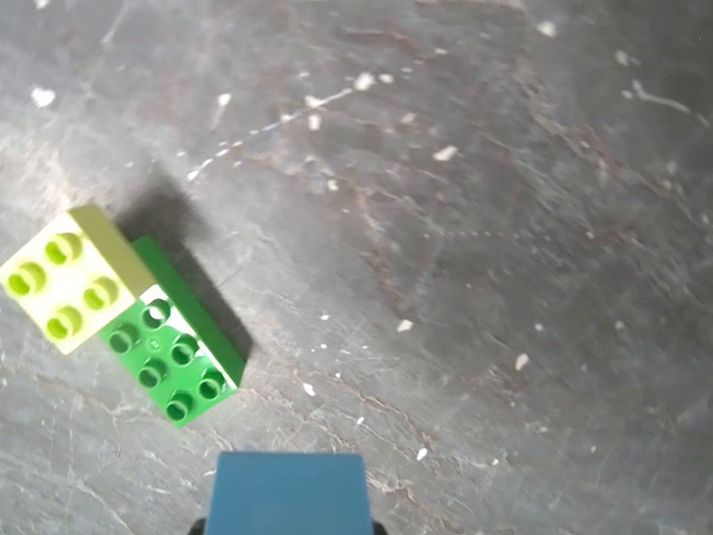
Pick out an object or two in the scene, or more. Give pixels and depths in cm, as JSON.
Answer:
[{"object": "blue brick", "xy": [287, 502], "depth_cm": 7.9}, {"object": "long green brick", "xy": [175, 356], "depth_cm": 14.1}]

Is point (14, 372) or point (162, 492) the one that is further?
point (162, 492)

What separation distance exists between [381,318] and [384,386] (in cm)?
2.9

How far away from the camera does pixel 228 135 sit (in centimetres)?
14.6

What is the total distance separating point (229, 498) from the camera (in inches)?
3.03

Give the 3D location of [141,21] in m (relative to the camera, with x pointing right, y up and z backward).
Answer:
(-0.072, 0.076, -0.135)

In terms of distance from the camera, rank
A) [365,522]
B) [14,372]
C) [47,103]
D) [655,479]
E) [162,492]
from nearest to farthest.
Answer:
[365,522] < [47,103] < [14,372] < [162,492] < [655,479]

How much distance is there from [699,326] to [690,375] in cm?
2.1

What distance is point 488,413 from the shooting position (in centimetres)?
18.5

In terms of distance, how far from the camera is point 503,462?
19.2 centimetres

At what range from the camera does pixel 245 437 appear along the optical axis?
0.18 meters

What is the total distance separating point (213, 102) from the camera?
0.470ft

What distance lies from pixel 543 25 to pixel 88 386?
0.704 feet

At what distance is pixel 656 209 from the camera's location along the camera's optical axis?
170 mm

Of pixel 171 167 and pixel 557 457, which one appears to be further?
pixel 557 457

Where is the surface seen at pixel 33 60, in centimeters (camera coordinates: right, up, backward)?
(-11.2, 6.7, -13.3)

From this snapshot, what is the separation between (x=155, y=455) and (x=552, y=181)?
0.20 meters

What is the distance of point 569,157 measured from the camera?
0.16m
